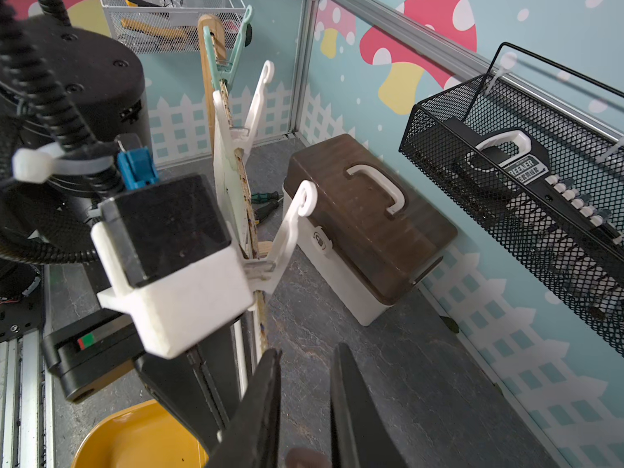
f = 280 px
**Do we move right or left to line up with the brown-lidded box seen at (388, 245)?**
Right

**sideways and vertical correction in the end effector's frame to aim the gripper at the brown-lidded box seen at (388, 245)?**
5.5 in right; 6.3 in down

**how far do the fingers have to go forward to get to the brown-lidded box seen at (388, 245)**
Around 12.8 in

